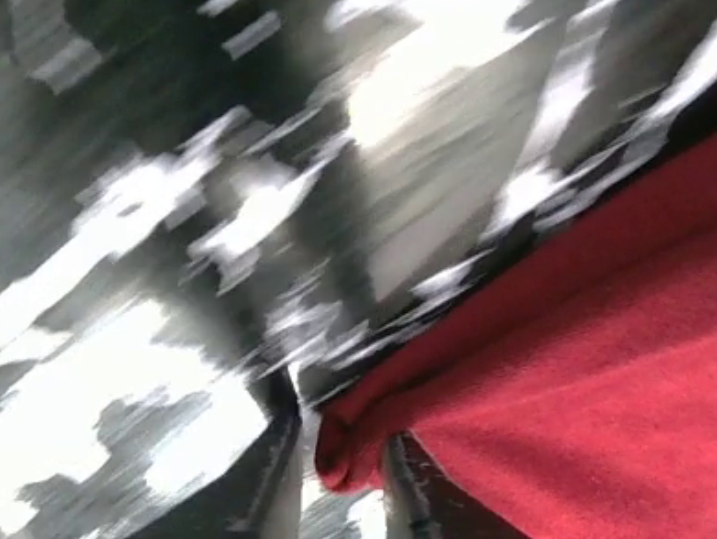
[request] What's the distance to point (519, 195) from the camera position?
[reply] ~11.5 cm
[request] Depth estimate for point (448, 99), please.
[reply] ~9.9 cm
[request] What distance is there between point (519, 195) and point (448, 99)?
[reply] ~2.4 cm
